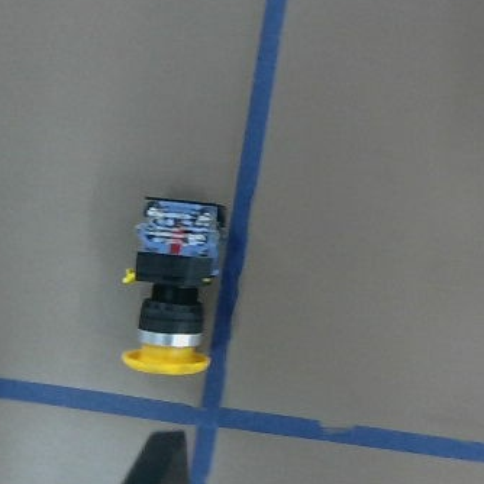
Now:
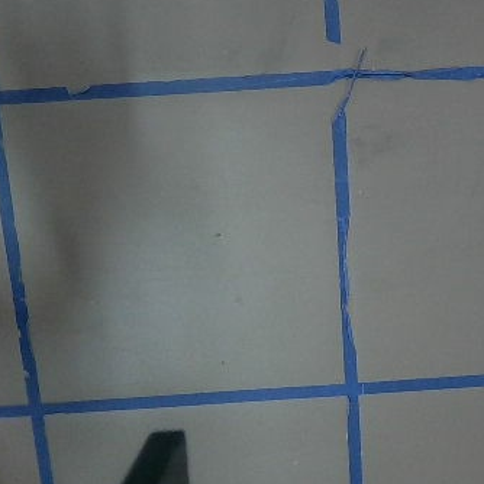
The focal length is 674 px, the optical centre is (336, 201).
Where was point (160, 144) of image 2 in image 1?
out of view
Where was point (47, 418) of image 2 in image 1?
out of view
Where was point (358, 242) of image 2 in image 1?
out of view
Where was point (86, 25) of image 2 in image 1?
[371, 343]
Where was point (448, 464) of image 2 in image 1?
out of view
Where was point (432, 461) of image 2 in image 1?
out of view
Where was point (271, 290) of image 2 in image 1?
out of view
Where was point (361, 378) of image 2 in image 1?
out of view
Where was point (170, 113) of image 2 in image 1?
out of view
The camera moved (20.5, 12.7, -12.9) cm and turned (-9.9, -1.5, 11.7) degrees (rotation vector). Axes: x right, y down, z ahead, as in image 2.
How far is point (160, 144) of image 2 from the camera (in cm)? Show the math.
In image 1: out of view, so can't triangulate
Depth by eye ≈ 47.8 cm
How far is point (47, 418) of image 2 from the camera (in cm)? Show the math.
In image 1: out of view, so can't triangulate
Depth by eye ≈ 51.6 cm
